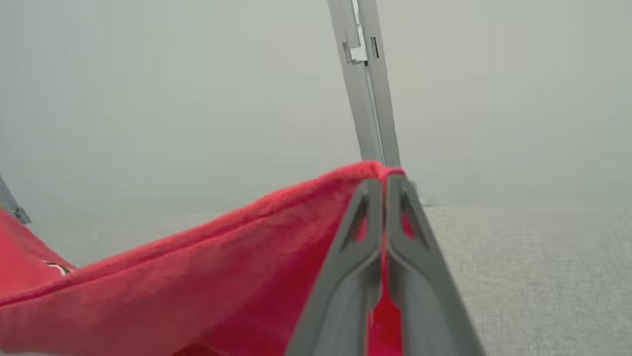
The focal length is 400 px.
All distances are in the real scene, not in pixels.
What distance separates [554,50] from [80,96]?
3.028 ft

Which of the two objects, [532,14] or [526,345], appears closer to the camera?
[526,345]

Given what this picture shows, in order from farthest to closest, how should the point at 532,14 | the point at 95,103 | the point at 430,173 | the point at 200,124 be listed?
the point at 95,103
the point at 200,124
the point at 430,173
the point at 532,14

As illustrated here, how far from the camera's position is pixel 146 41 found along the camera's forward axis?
2.567 ft

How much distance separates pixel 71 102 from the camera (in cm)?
92.1

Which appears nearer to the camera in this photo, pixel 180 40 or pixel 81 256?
pixel 81 256

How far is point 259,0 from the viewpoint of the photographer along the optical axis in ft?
2.191

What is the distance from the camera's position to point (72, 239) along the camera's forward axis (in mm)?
543

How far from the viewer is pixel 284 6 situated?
2.160 feet

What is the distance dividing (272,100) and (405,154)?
263mm

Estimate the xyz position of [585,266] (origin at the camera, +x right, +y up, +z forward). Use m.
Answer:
(0.204, -0.068, 0.283)

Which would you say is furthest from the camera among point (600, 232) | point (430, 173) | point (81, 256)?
point (430, 173)

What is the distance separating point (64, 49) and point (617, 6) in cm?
99.5

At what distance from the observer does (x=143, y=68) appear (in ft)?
2.669

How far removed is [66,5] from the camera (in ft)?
2.636

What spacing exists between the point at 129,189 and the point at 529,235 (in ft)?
2.948

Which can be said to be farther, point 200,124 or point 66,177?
point 66,177

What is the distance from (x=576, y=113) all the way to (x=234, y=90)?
1.948ft

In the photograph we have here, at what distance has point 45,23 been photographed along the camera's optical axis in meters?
0.843

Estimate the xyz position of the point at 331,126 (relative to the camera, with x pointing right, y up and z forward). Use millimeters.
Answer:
(30, 93, 735)

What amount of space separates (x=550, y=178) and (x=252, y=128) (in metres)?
0.553

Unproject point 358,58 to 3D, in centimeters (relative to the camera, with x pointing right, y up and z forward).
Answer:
(7.2, 20.1, 66.5)

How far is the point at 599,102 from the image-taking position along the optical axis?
1.839ft
